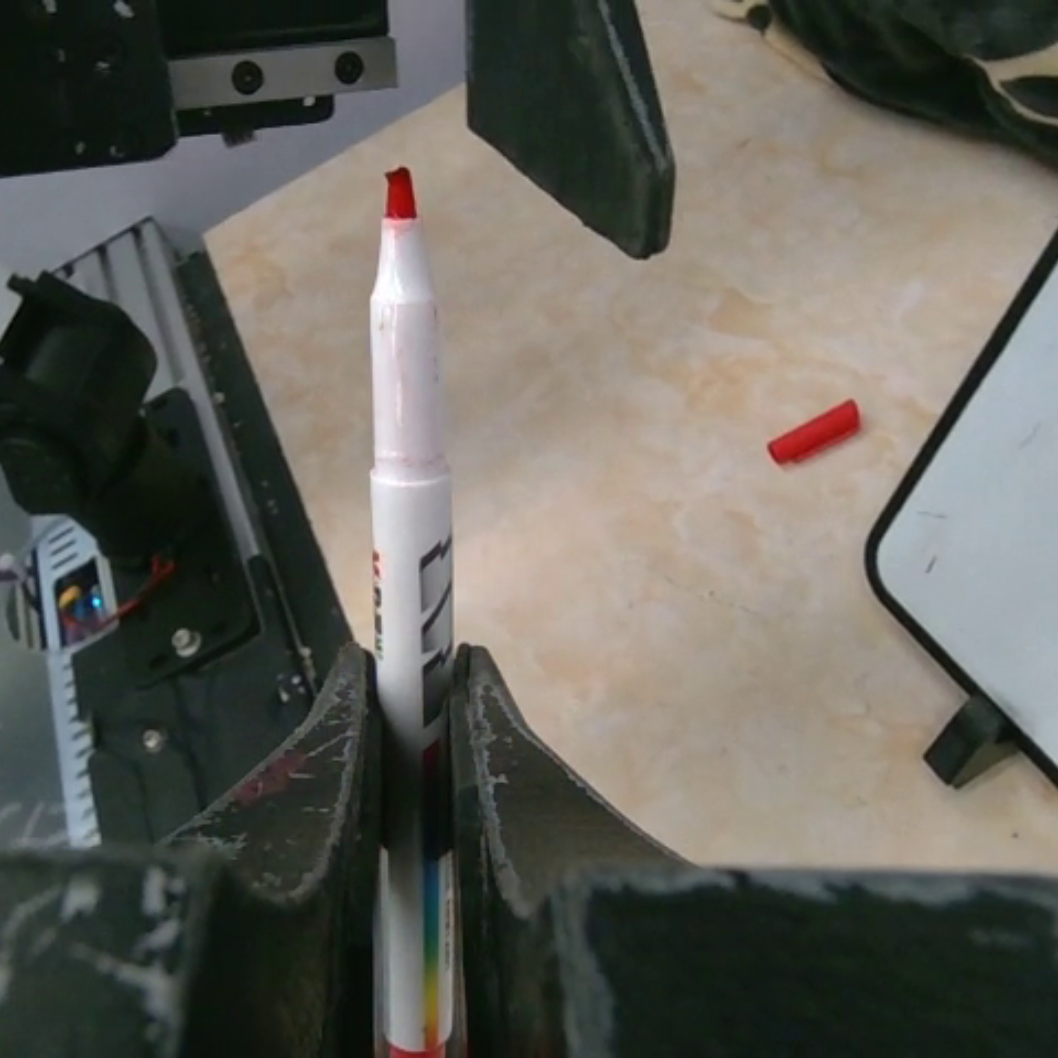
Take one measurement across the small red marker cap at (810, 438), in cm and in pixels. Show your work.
Real span ≈ 4.1 cm
Opposite edges: (773, 458), (858, 413)
Span in pixels = √((858 - 773)² + (458 - 413)²) = 96 px
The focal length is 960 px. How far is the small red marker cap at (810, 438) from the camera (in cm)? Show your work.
Distance from the camera = focal length · real span / span in pixels = 960 · 4.1 / 96 = 41.0 cm
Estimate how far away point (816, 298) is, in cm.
46.8
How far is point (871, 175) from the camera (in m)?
0.50
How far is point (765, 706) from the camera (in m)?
0.37
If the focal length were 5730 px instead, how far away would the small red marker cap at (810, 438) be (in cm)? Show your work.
Distance from the camera = focal length · real span / span in pixels = 5730 · 4.1 / 96 = 244.7 cm
